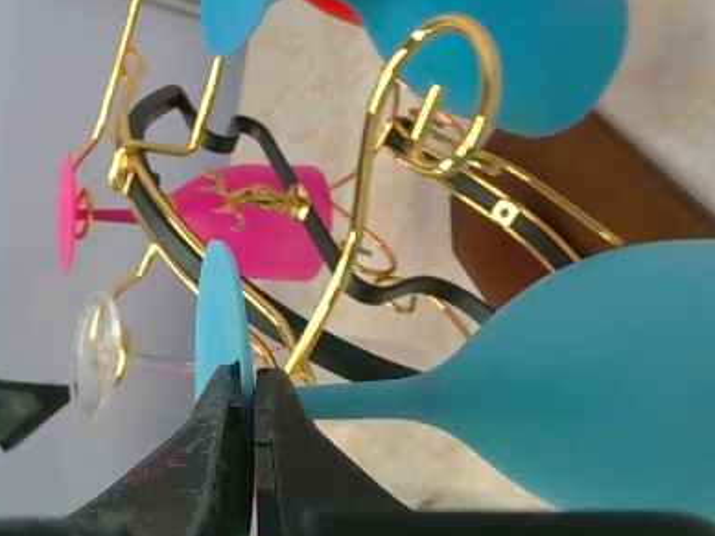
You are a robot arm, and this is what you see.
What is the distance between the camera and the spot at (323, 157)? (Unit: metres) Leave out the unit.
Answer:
0.737
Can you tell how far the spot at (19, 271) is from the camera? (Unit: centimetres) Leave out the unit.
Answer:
85.1
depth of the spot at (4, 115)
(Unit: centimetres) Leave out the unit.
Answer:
82.9
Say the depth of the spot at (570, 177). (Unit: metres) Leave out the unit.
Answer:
0.462
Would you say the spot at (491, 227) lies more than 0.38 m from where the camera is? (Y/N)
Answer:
Y.
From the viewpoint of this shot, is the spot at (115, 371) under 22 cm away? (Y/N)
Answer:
N.
